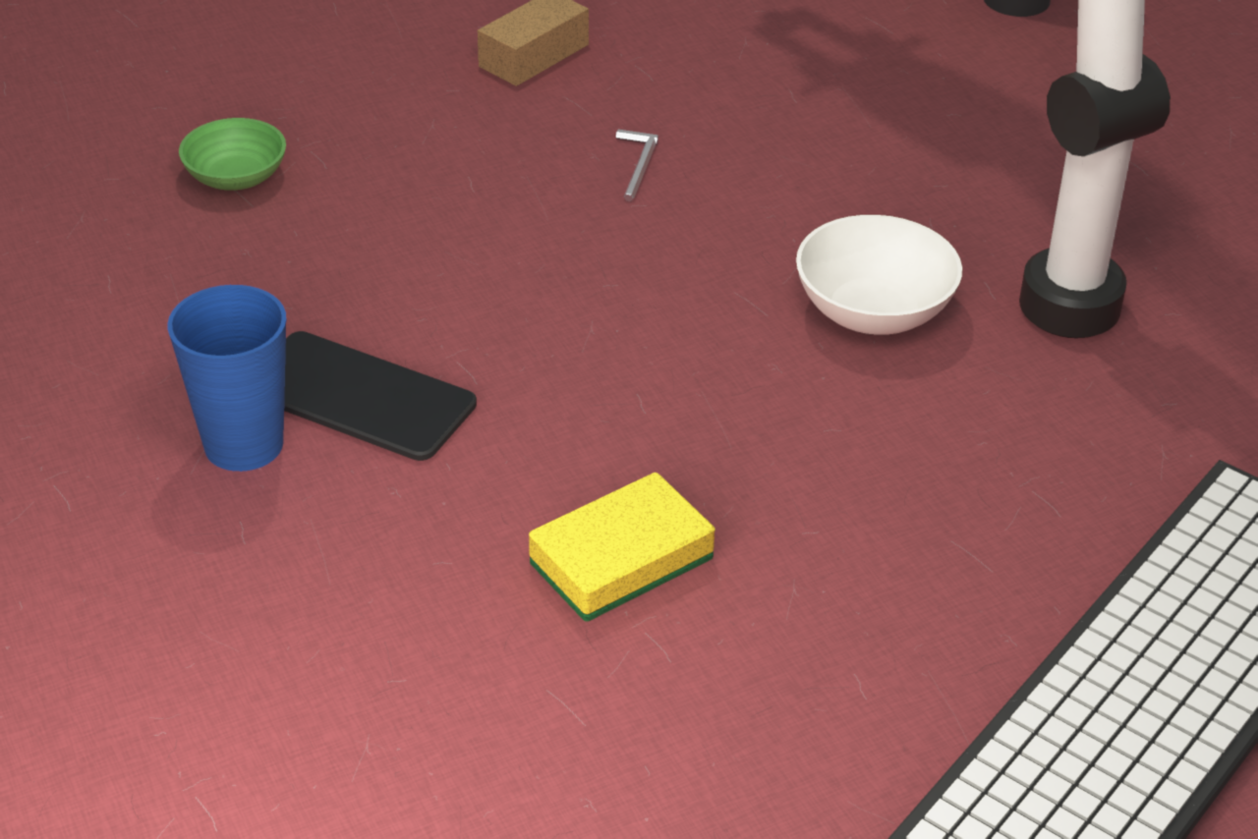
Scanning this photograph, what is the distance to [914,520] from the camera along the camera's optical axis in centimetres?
145.4

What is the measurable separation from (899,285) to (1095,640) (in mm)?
379

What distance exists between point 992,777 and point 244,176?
76.9cm

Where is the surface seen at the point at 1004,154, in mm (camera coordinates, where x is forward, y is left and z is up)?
(1775, -304, 215)

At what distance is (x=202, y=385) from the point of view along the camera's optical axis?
1.422 metres

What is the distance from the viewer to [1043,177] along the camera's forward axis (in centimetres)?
175.2

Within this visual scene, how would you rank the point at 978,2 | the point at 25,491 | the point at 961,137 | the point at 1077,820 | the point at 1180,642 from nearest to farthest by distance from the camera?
the point at 1077,820, the point at 1180,642, the point at 25,491, the point at 961,137, the point at 978,2

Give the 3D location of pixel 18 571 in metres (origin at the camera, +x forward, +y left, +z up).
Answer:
(1.407, 0.392, -0.097)

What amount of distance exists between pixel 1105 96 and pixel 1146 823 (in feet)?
1.641

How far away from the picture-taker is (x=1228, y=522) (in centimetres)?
143.3

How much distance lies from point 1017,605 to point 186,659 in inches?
20.62

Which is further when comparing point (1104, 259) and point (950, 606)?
point (1104, 259)

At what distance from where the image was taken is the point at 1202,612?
1.375m

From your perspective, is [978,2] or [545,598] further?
[978,2]

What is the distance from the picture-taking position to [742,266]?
5.441 feet

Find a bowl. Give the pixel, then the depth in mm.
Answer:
(233, 152), 1752 mm

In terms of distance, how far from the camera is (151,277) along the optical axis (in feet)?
5.372

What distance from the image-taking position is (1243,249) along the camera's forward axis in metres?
1.685
